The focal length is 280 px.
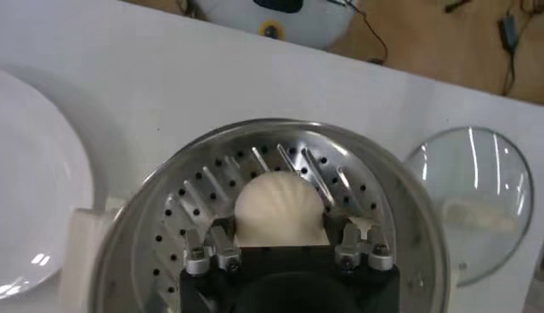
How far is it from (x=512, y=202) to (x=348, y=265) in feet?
1.771

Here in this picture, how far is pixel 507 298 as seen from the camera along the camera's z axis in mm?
544

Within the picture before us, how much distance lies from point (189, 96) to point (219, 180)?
18.3 cm

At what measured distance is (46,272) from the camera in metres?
0.383

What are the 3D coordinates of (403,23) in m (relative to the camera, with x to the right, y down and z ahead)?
(0.599, -0.638, 1.284)

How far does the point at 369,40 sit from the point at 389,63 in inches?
5.62

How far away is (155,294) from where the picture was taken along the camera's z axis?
0.284 meters

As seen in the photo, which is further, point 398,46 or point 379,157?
point 398,46

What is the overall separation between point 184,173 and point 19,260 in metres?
0.318

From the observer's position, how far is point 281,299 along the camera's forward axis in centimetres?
12.0

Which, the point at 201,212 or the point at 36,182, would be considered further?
the point at 36,182

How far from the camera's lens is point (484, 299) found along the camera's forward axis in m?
0.536

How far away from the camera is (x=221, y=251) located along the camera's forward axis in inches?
6.03

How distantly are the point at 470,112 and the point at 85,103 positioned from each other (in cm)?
60.3

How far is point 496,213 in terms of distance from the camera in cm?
42.5

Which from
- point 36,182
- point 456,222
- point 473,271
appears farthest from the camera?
point 473,271

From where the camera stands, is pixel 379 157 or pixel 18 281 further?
pixel 18 281

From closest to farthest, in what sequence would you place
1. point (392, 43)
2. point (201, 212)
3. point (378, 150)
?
1. point (378, 150)
2. point (201, 212)
3. point (392, 43)

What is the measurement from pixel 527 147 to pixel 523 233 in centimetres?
16.2

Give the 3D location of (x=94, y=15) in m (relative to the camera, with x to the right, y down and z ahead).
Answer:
(-0.240, -0.195, 0.372)

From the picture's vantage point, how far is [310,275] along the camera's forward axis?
0.133 meters

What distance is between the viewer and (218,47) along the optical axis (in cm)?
40.2

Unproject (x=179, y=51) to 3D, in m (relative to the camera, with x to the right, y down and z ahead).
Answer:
(-0.133, -0.156, 0.395)
